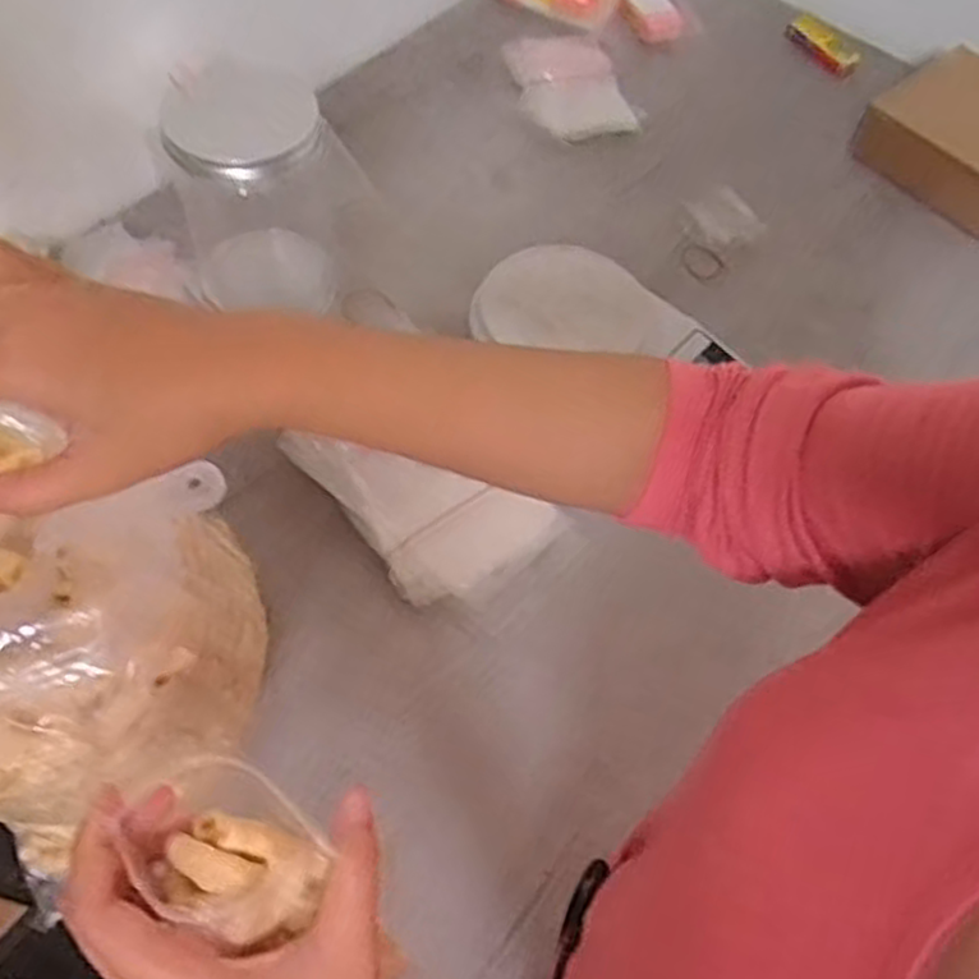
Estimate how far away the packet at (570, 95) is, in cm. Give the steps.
Edge pixels: (503, 46), (639, 128)
True size ~ 16.1 cm
Apparent size = sqrt((639 - 503)**2 + (128 - 46)**2) = 159 px
Focal length ~ 900 px
Depth = focal length * true size / apparent size = 900 * 16.1 / 159 = 91.1 cm
